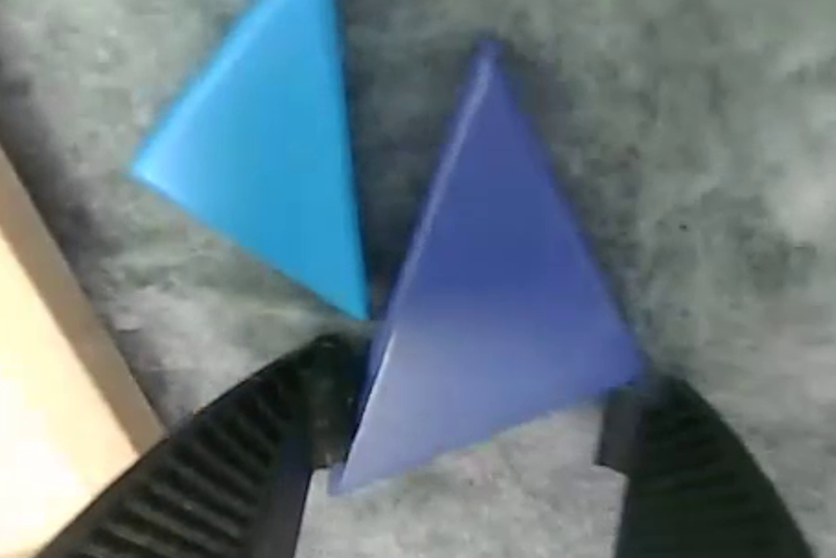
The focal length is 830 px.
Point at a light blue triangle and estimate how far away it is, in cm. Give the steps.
Location: (262, 148)
Edges: (146, 138), (348, 118)
Apparent size = sqrt((348 - 146)^2 + (138 - 118)^2) = 203 px
Real size: about 2.3 cm
Distance from the camera = focal length * real size / apparent size = 830 * 2.3 / 203 = 9.4 cm
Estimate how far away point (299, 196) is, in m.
0.097
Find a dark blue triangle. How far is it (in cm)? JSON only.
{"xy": [483, 288], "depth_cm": 10.0}
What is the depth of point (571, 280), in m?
0.099
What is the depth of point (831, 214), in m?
0.105
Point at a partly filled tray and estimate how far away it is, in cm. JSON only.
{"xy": [13, 288], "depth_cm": 10.2}
